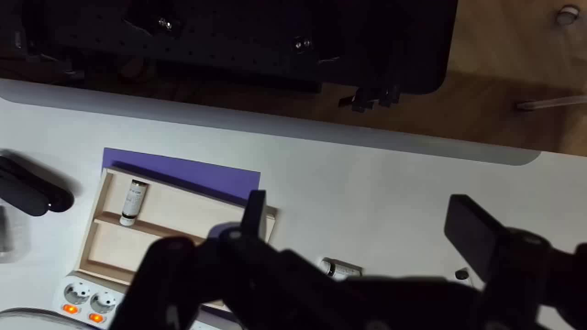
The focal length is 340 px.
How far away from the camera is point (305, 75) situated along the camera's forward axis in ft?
1.906

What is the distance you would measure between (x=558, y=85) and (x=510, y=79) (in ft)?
0.688

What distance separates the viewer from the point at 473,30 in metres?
1.246

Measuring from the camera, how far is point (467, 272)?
0.591 meters

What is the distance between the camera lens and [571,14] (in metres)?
1.231

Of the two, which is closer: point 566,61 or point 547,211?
point 547,211

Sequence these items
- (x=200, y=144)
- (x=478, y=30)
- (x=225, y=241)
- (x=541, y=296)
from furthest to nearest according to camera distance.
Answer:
(x=478, y=30)
(x=200, y=144)
(x=225, y=241)
(x=541, y=296)

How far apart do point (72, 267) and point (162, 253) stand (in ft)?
1.934

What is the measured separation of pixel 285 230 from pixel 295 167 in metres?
0.109

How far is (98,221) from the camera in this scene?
1.765 ft

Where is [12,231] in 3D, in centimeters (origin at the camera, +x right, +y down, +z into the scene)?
(-45.7, 10.4, 54.4)

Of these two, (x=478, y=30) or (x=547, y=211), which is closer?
(x=547, y=211)

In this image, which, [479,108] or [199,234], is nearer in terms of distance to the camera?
[199,234]

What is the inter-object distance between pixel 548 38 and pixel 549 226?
1014 millimetres

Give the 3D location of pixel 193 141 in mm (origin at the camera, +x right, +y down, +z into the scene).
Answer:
(-164, -40, 540)

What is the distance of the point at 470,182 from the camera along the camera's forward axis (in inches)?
23.31

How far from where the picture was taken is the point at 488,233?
0.418 feet

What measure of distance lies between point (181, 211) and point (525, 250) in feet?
1.706

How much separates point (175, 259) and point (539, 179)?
0.696 meters

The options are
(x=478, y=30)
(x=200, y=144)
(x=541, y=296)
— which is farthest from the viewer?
(x=478, y=30)

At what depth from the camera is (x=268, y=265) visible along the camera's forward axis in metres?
0.091

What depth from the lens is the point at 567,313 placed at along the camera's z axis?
11.4cm

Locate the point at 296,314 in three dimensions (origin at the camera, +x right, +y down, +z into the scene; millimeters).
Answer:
(0, 36, 83)
